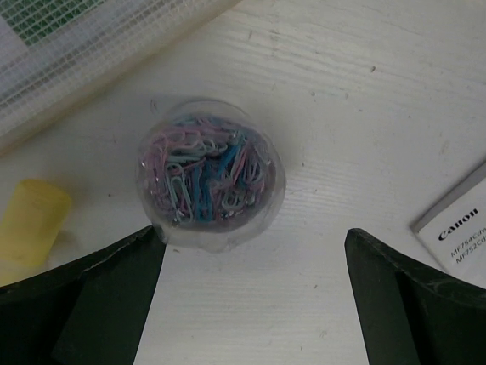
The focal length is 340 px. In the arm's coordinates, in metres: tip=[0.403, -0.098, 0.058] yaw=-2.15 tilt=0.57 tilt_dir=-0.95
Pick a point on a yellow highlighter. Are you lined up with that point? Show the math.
Yellow highlighter: pixel (38, 207)
Going straight down, the gripper lands at: (251, 229)
Gap right in the image ≈ -0.097 m
Gap up in the image ≈ 0.011 m
Image right, in the arm's axes = (cos(yaw), sin(yaw)) = (cos(-2.15), sin(-2.15)) = (-0.547, -0.837)
Image up, in the arm's axes = (-sin(yaw), cos(yaw)) = (0.837, -0.547)
Move = gap right * image right + gap up * image up = -0.097 * (-0.547, -0.837) + 0.011 * (0.837, -0.547) = (0.062, 0.075) m
Goal = tip + move = (0.403, -0.098) + (0.062, 0.075) = (0.465, -0.023) m
Length of the move = sqrt(0.062^2 + 0.075^2) = 0.097 m
Lined up (within 0.02 m)? 0.097 >= 0.02, so no
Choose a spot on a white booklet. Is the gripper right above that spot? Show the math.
White booklet: pixel (482, 232)
Going straight down, the gripper lands at: (251, 229)
Gap right in the image ≈ 0.165 m
Gap up in the image ≈ -0.034 m
Image right, in the arm's axes = (cos(yaw), sin(yaw)) = (cos(-2.15), sin(-2.15)) = (-0.547, -0.837)
Image up, in the arm's axes = (-sin(yaw), cos(yaw)) = (0.837, -0.547)
Move = gap right * image right + gap up * image up = 0.165 * (-0.547, -0.837) + (-0.034) * (0.837, -0.547) = (-0.119, -0.120) m
Goal = tip + move = (0.403, -0.098) + (-0.119, -0.120) = (0.284, -0.218) m
Length of the move = sqrt((-0.119)^2 + (-0.120)^2) = 0.169 m
Lined up (within 0.02 m)? 0.169 >= 0.02, so no
